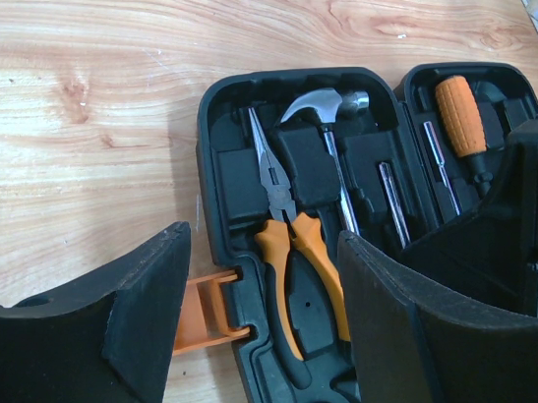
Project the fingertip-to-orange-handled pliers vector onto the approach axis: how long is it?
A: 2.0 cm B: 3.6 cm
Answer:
B
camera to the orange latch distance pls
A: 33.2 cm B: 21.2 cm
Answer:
B
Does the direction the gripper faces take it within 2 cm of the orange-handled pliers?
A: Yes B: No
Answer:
B
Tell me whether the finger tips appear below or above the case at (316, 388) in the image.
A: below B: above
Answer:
B
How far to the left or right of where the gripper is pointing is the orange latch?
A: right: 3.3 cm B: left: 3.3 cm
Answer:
B
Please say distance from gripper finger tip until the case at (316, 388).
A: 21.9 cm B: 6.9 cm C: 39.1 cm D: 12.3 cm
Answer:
D
